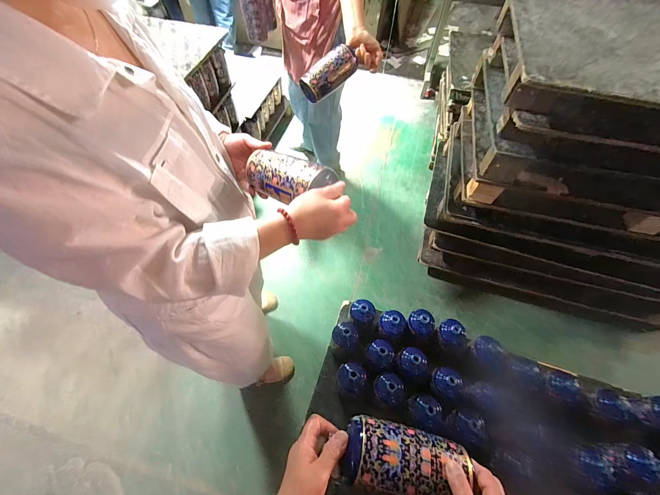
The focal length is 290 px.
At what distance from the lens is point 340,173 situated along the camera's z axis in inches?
73.83

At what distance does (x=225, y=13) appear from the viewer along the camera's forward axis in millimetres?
2215

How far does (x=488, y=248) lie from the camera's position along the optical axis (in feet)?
4.442

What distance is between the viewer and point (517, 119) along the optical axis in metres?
0.807

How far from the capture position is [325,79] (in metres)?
0.810

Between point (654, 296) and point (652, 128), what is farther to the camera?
point (654, 296)

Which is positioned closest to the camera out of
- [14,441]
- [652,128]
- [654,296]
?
[652,128]

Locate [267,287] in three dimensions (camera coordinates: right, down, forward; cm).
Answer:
(-28.8, 18.8, 136.3)

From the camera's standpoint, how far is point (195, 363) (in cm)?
69.8

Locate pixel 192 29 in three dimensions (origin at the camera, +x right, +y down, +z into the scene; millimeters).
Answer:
(-609, -969, 1303)

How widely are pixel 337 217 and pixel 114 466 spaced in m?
1.318

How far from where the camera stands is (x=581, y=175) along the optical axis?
90.1cm

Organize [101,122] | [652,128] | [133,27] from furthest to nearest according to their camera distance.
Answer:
[652,128] → [133,27] → [101,122]

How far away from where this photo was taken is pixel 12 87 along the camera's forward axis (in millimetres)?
251

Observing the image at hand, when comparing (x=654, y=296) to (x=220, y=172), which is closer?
(x=220, y=172)

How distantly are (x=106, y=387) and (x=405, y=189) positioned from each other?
177.7 centimetres

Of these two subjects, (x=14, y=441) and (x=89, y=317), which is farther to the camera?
(x=89, y=317)

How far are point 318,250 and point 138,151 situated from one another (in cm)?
116.7

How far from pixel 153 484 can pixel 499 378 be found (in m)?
1.215

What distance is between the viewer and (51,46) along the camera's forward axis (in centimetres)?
27.5

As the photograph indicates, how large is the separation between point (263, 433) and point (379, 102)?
230.7 cm

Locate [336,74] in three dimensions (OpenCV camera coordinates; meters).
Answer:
(0.019, -0.480, 0.812)

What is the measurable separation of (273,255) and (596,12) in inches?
55.21
